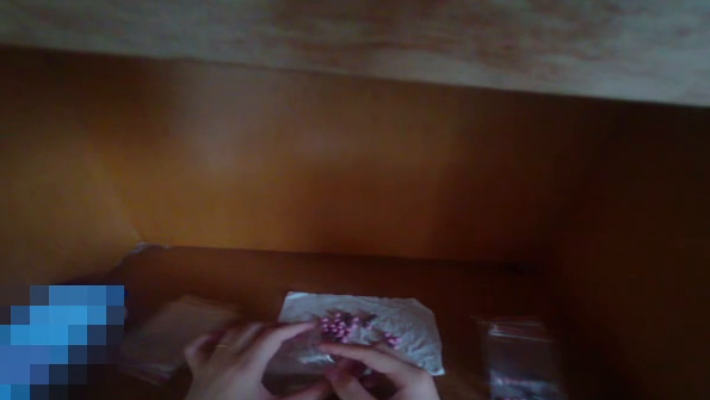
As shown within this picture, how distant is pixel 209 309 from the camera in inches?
14.97

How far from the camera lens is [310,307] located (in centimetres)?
41.0

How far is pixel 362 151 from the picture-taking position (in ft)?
1.58

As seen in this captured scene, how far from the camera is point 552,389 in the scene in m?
0.29

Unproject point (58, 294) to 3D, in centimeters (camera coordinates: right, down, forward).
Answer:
(-26.9, 11.6, 35.0)

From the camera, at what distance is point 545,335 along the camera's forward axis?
34.5 cm

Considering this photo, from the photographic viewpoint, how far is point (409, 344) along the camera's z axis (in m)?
0.35

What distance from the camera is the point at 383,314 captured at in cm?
40.2

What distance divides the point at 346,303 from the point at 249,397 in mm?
205

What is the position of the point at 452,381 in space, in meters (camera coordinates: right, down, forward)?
(0.092, 0.224, 0.311)

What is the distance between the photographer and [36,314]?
0.33 m

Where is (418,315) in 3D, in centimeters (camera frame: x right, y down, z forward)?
(7.2, 17.3, 40.4)

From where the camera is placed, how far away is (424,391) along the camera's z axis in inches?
8.69
